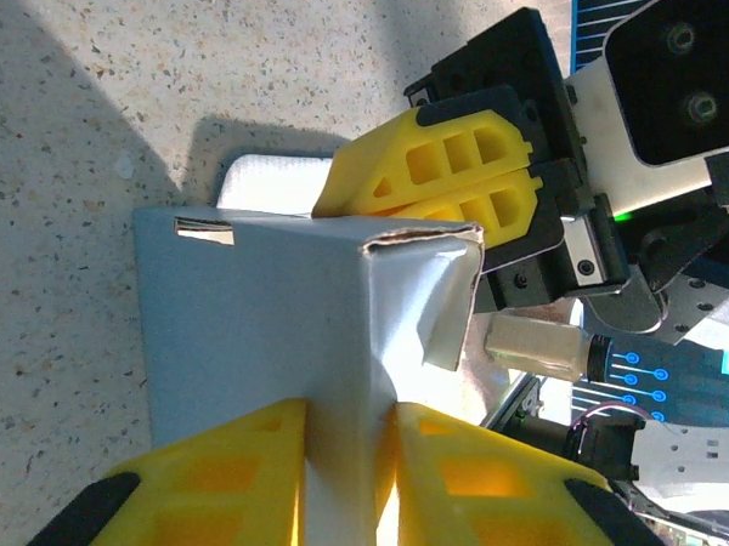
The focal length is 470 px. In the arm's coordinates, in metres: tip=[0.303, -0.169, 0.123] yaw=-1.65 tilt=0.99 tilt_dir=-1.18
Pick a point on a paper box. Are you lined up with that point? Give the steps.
Paper box: pixel (258, 314)
Going straight down, the gripper lands at: (233, 387)
Error right in the image ≈ -0.005 m (measured in the arm's xy plane; from this camera angle, the point appears right of the landing spot)
Error up in the image ≈ 0.021 m
Image right, in the arm's axes = (cos(yaw), sin(yaw)) = (cos(-1.65), sin(-1.65)) = (-0.079, -0.997)
Image up, in the arm's axes = (-sin(yaw), cos(yaw)) = (0.997, -0.079)
Move = error right × image right + error up × image up = -0.005 × (-0.079, -0.997) + 0.021 × (0.997, -0.079) = (0.021, 0.003) m
Target = tip + move = (0.303, -0.169) + (0.021, 0.003) = (0.324, -0.166) m
Length of the move = √(0.021² + 0.003²) = 0.021 m
Lined up (within 0.02 m)? 0.021 ≥ 0.02, so no
